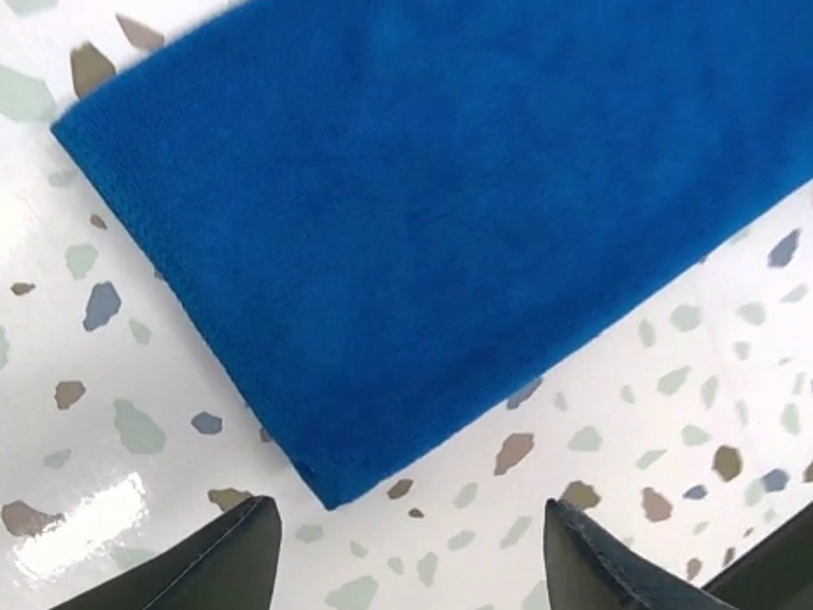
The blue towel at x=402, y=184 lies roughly 4.8 inches from the fingertips.
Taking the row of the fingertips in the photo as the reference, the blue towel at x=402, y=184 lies above it.
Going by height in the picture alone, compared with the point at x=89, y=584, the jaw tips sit higher.
